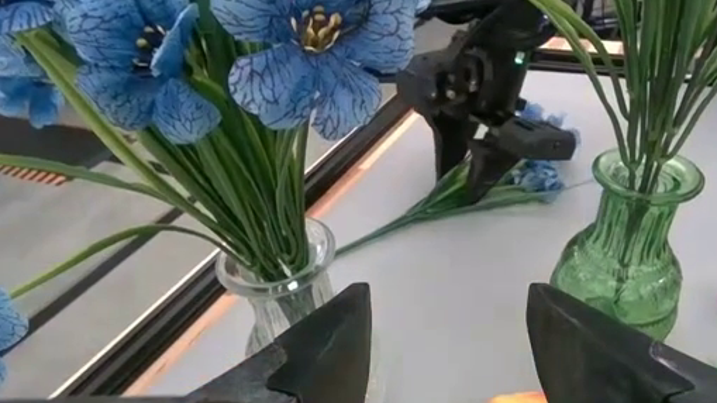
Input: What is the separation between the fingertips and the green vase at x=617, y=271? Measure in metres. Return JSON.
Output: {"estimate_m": 0.161}
